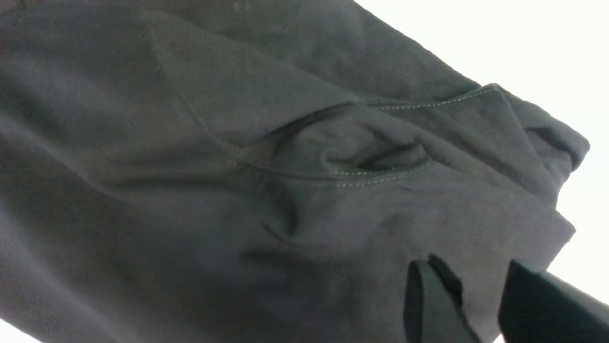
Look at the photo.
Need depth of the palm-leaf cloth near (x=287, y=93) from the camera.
This image doesn't seem to have a palm-leaf cloth in it.
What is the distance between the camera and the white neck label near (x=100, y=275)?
I don't see the white neck label anywhere in the frame.
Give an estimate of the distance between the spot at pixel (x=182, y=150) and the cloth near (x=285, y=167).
Around 5 cm, point to point.
